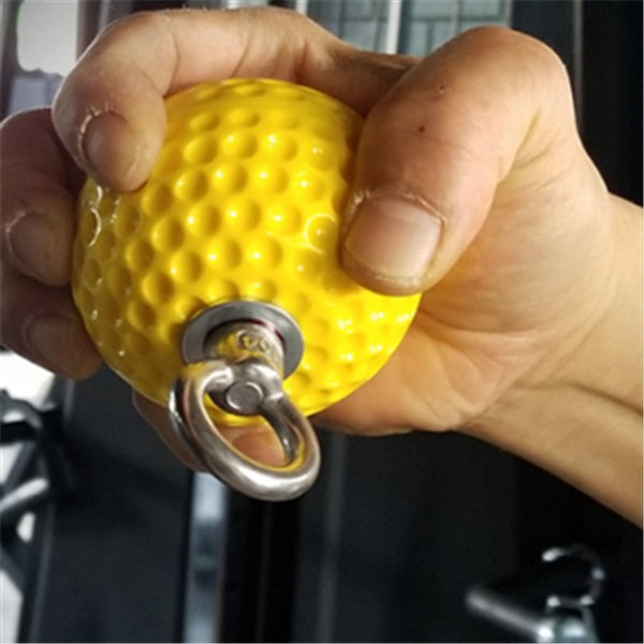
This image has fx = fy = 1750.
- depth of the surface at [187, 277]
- 35.1 cm.
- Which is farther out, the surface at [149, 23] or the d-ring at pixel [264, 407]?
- The surface at [149, 23].
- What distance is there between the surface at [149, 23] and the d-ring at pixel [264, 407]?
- 12.1 cm.
